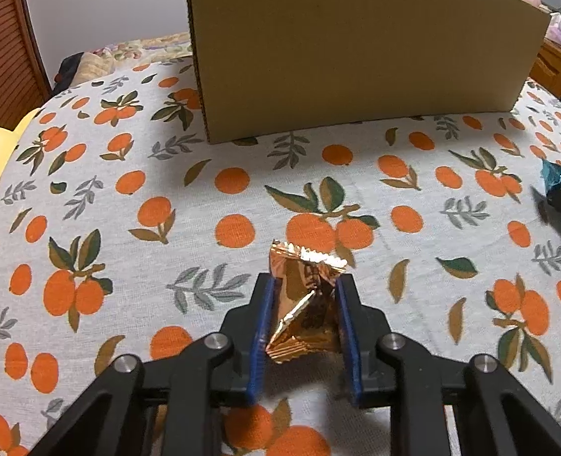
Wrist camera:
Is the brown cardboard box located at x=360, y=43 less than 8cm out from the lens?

nope

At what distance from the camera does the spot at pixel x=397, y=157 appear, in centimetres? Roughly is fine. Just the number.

19

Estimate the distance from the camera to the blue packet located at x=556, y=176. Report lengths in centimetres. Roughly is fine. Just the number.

14

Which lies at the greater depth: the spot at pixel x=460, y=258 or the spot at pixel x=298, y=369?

spot at pixel x=460, y=258

